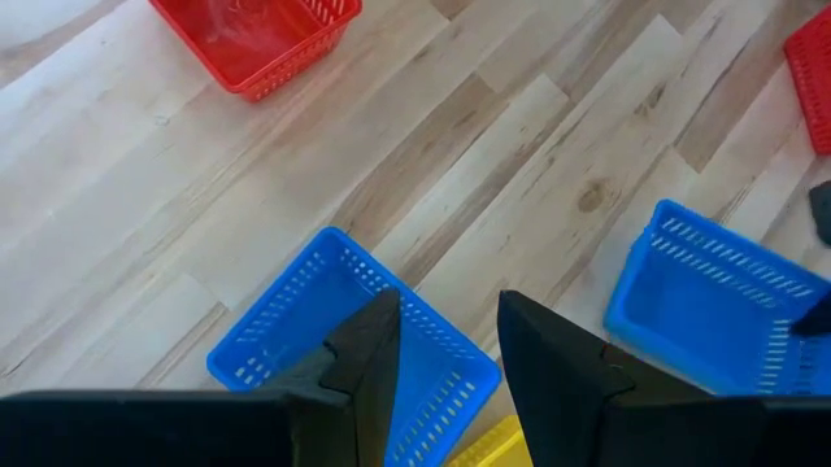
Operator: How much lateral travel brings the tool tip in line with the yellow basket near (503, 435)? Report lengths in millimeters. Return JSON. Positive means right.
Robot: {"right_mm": 51}
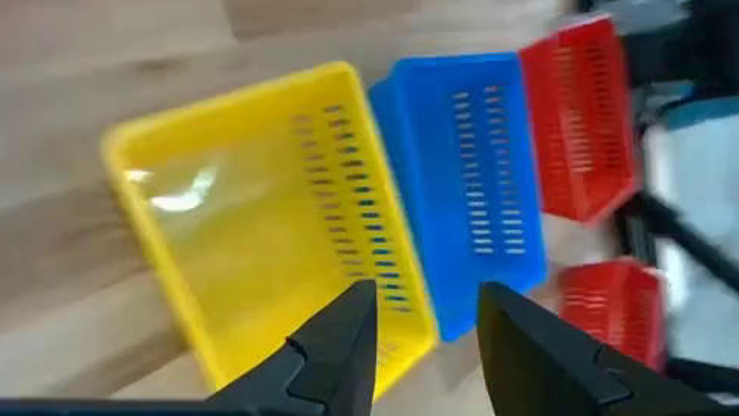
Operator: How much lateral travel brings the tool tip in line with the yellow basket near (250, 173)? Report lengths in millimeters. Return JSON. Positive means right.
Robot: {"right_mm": -83}
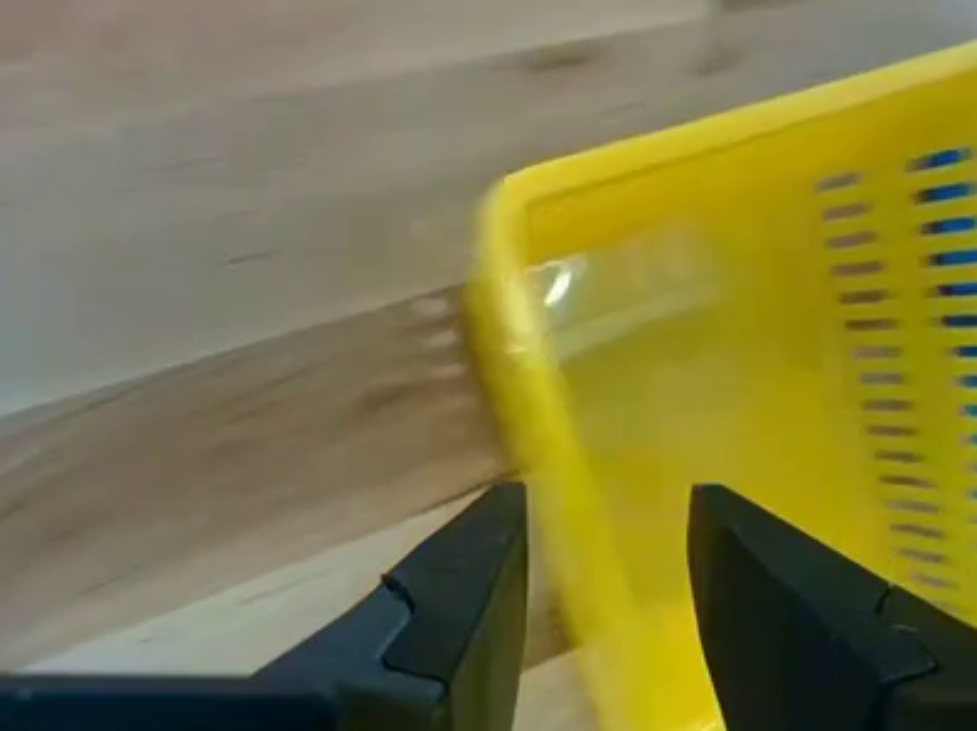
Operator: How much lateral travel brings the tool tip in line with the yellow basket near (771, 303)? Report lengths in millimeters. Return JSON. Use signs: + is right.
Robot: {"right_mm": 43}
